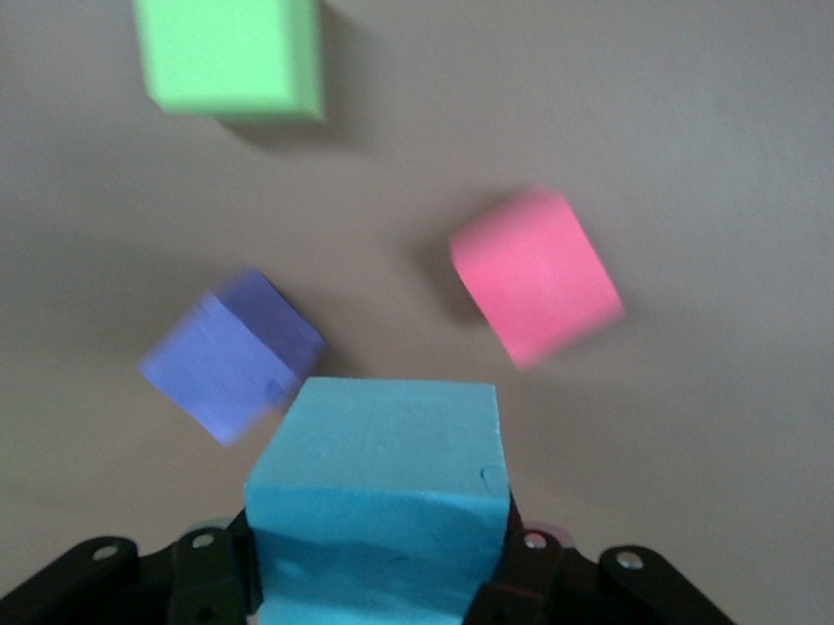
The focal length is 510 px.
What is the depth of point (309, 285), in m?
0.304
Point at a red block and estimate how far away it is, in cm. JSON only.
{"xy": [537, 274], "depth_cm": 23.2}
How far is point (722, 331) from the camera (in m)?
0.307
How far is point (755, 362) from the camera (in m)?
0.313
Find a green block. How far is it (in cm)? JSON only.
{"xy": [232, 55], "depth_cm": 21.0}
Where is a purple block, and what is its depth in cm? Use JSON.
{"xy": [236, 371], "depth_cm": 25.8}
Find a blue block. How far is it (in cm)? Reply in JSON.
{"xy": [379, 483], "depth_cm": 12.3}
